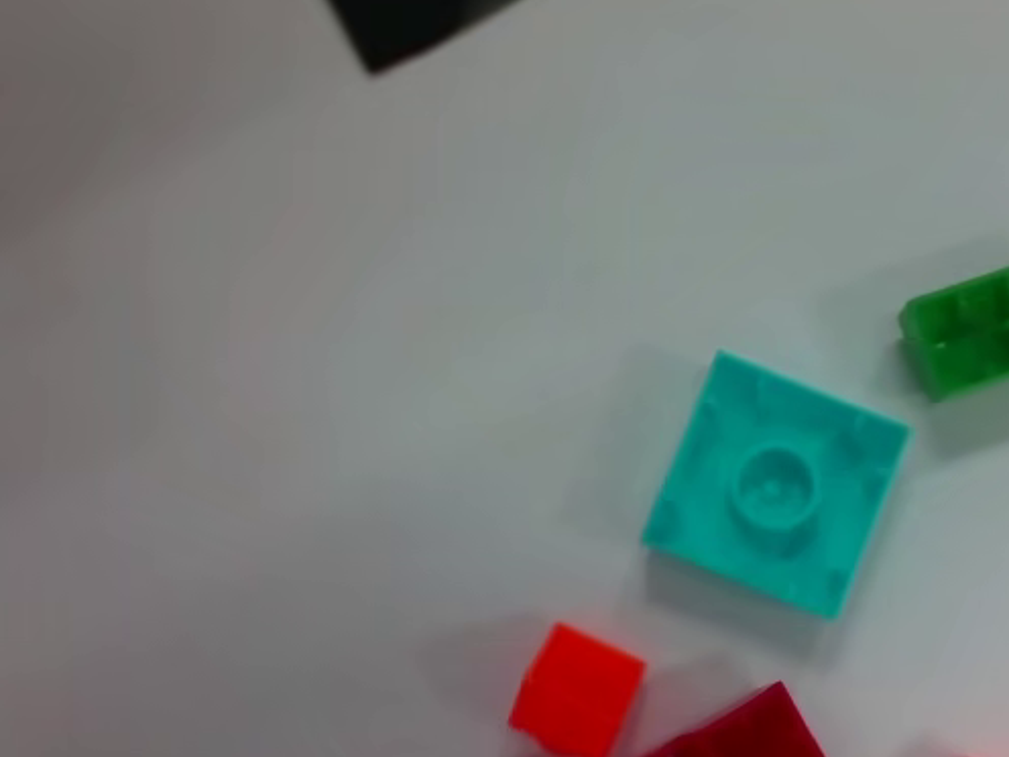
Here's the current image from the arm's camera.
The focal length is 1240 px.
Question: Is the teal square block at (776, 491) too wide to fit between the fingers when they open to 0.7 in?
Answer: Yes

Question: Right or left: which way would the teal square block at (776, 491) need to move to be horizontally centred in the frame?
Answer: Left

